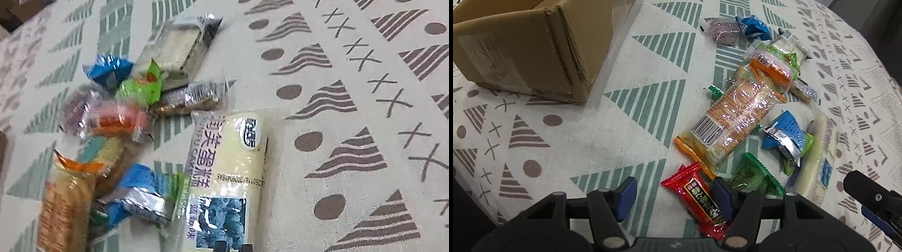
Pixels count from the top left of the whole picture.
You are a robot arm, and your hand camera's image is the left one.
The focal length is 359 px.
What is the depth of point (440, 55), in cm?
20.2
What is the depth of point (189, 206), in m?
0.185
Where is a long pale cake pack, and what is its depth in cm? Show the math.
Position in the image: (225, 180)
Edges: (185, 180), (261, 192)
Size in the image = sqrt((261 - 185)^2 + (192 - 180)^2) = 77 px
Physical size ≈ 4.1 cm
Distance from the camera = focal length * physical size / size in the image = 359 * 4.1 / 77 = 19.1 cm
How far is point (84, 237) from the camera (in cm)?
21.9
